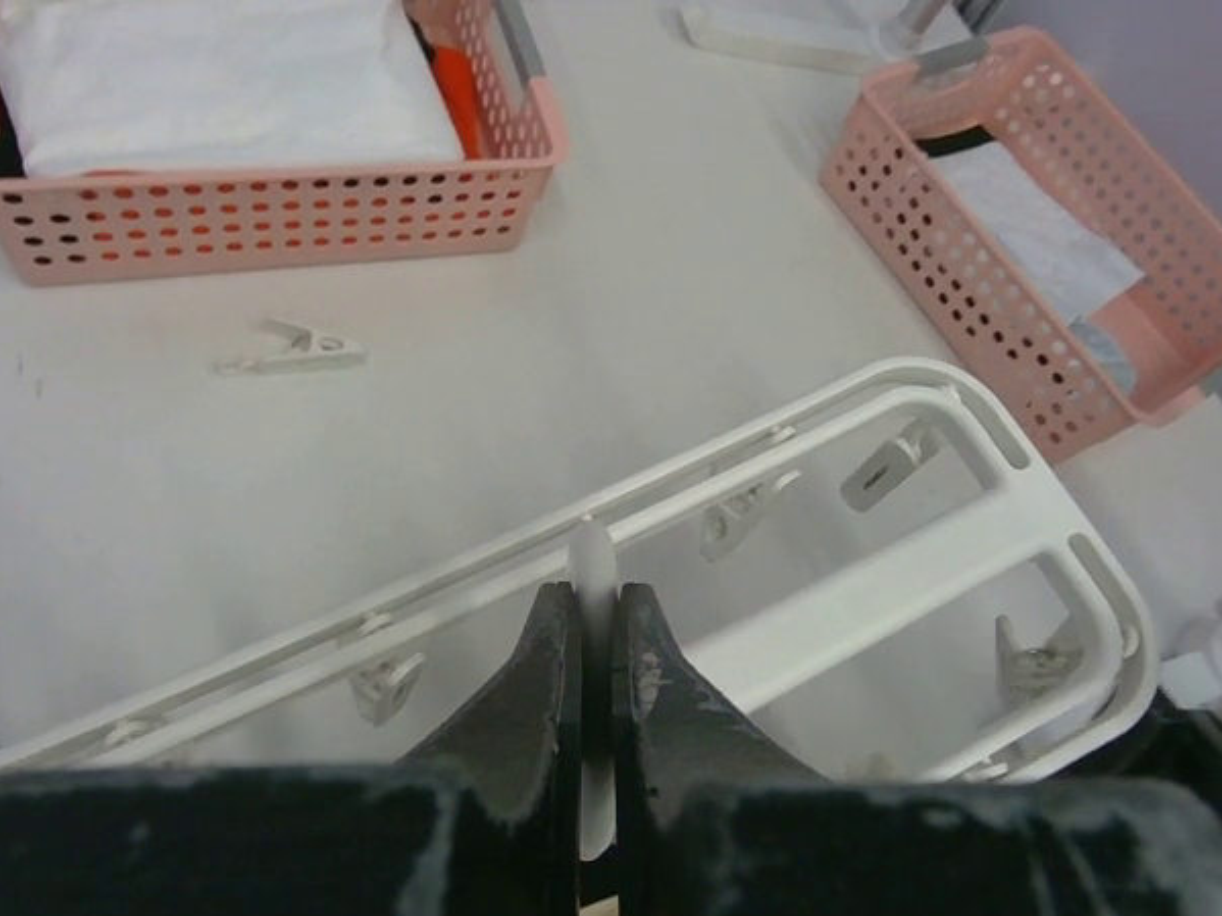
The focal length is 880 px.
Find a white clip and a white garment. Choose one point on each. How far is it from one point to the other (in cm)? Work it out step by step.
White clip: pixel (323, 351), depth ~ 46.5 cm
White garment: pixel (147, 82), depth ~ 43.5 cm
Difference in the image plane ~ 15.2 cm
Depth difference = 46.5 - 43.5 = 3.0 cm
Distance = sqrt(difference in the image plane**2 + depth difference**2) = sqrt(15.2**2 + 3.0**2) = 15.5 cm
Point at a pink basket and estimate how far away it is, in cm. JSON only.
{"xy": [1204, 315], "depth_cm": 64.9}
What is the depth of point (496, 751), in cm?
7.9
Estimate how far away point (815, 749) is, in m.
0.463
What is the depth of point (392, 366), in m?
0.485
